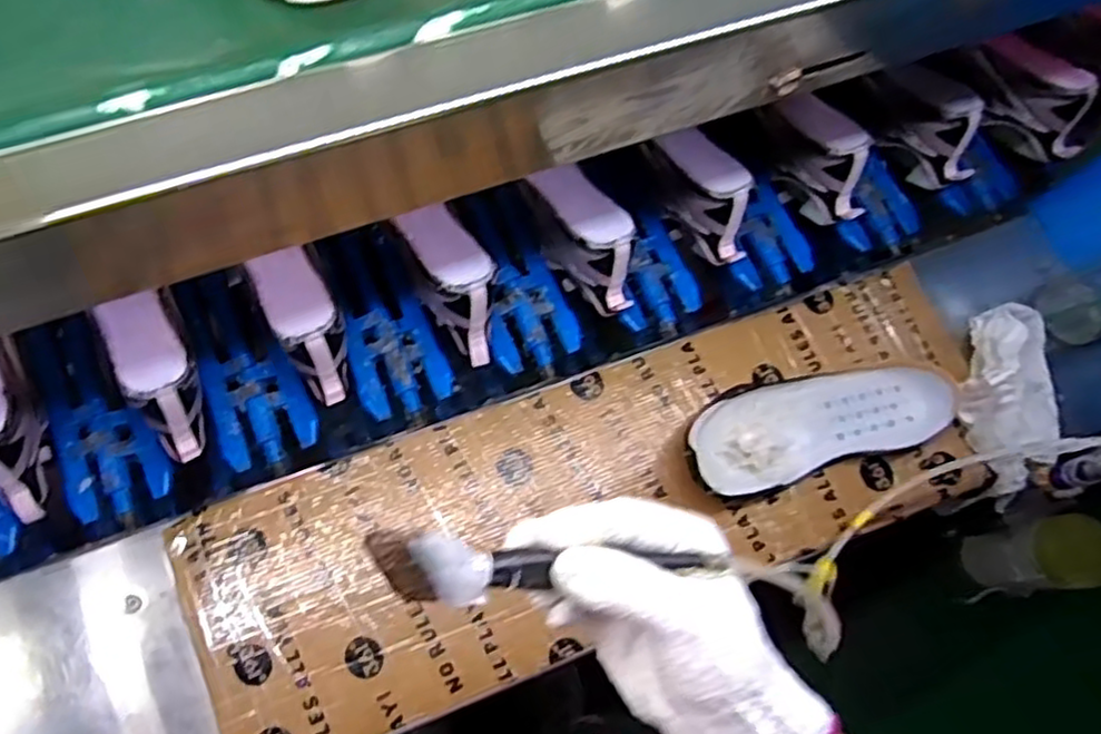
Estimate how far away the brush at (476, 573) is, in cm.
33.1
